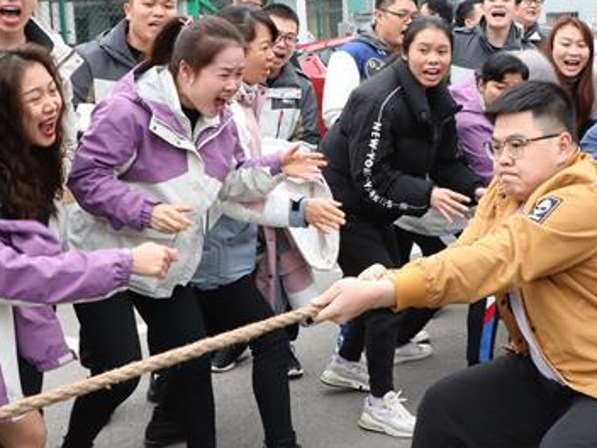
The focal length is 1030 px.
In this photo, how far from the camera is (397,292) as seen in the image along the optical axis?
2682mm

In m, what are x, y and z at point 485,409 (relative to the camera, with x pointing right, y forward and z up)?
(0.54, 2.95, -0.53)

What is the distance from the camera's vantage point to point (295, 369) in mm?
5324

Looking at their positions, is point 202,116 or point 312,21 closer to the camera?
point 202,116

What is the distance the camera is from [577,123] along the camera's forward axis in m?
4.84

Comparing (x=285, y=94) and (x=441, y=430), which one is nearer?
(x=441, y=430)

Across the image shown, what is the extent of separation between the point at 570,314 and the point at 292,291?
1.83 meters

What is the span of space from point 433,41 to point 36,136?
172 cm

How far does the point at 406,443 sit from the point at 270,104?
73.6 inches

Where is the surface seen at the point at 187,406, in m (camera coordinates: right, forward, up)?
(-0.38, 3.78, -0.64)

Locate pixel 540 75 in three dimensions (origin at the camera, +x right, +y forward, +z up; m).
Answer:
(1.12, 4.69, 0.69)

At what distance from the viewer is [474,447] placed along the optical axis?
2.96 m

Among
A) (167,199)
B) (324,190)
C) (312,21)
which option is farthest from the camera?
(312,21)

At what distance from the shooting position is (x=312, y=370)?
5.36 metres

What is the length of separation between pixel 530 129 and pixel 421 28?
5.39 feet

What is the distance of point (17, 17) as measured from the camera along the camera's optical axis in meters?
4.14

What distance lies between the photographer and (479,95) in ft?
16.6

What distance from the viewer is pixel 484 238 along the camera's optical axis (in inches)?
108

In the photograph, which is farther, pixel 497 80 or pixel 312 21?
pixel 312 21

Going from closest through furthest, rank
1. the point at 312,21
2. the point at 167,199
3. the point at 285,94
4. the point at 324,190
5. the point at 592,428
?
the point at 592,428, the point at 167,199, the point at 324,190, the point at 285,94, the point at 312,21

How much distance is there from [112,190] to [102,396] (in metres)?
0.71

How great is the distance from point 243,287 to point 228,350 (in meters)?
1.61

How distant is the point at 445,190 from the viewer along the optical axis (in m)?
4.01
